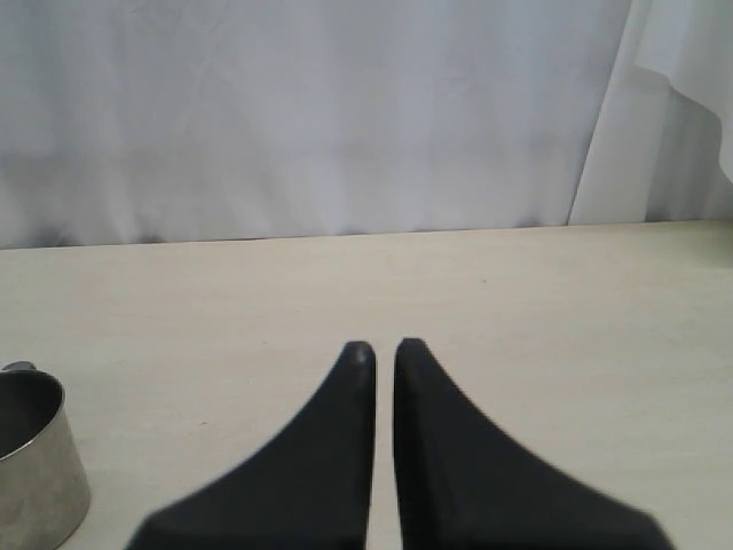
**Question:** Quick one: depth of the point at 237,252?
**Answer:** 26.2 inches.

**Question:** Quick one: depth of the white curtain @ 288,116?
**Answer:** 24.8 inches.

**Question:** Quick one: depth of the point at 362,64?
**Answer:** 24.0 inches.

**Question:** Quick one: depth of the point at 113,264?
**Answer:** 25.2 inches.

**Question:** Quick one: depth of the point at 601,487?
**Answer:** 14.1 inches.

